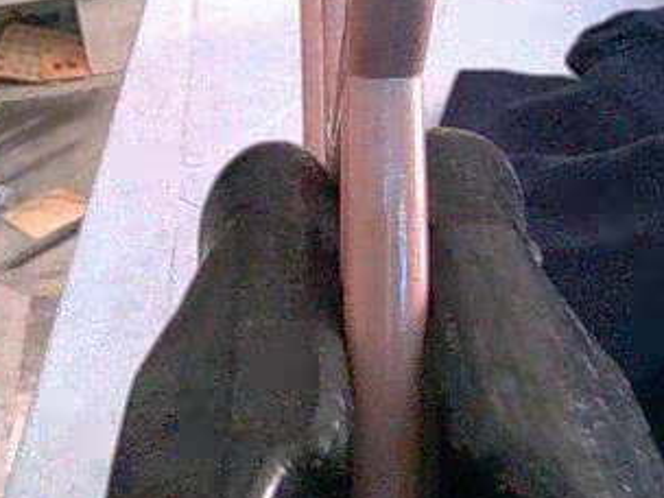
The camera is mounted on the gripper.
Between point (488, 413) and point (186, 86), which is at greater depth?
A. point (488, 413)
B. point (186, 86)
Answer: B.
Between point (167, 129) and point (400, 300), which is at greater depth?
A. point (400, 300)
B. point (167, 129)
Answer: B.
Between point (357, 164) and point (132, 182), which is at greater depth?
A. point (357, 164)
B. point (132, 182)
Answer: B.
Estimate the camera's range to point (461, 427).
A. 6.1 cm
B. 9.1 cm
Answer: A.
